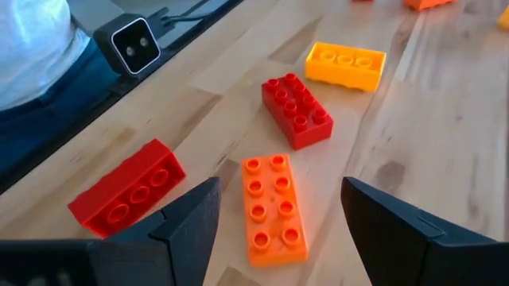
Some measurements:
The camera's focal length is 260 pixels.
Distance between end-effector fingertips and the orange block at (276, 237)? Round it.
approximately 0.04 meters
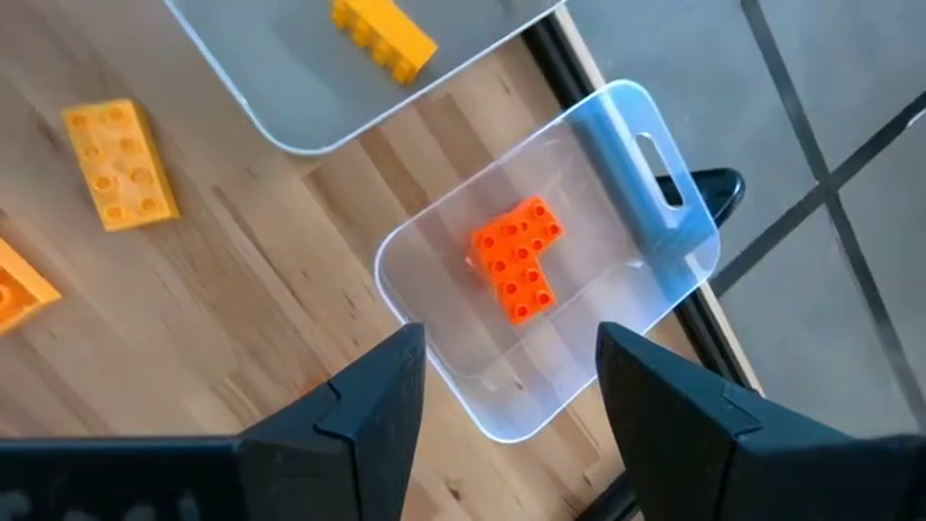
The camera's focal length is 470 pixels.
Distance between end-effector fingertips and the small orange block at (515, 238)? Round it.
approximately 0.19 meters
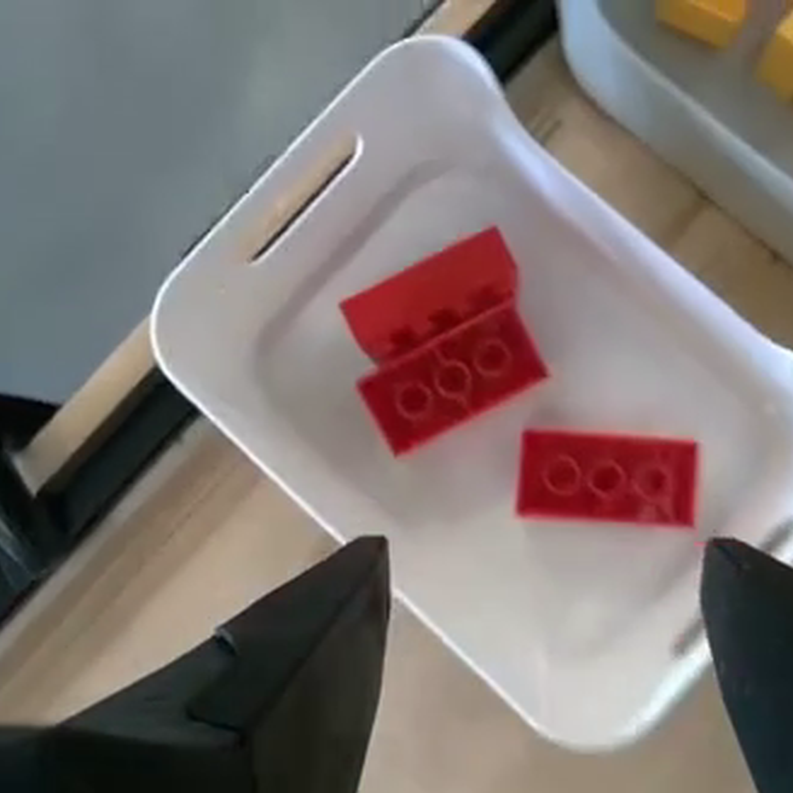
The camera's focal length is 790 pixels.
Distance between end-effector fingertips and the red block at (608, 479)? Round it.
approximately 0.18 meters
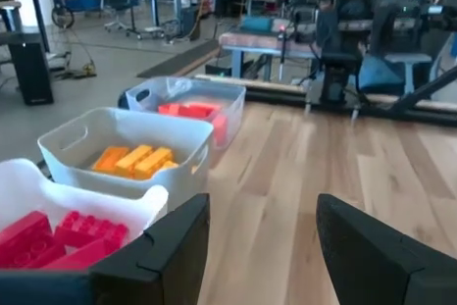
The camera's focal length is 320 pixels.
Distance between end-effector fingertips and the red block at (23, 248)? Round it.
approximately 0.30 meters
